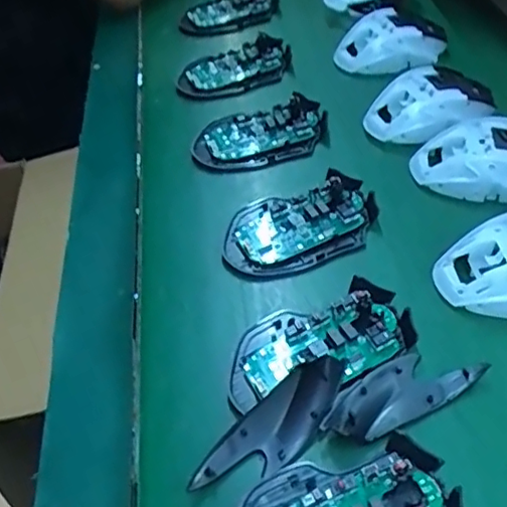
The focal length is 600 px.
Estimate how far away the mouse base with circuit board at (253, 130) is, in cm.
50.5
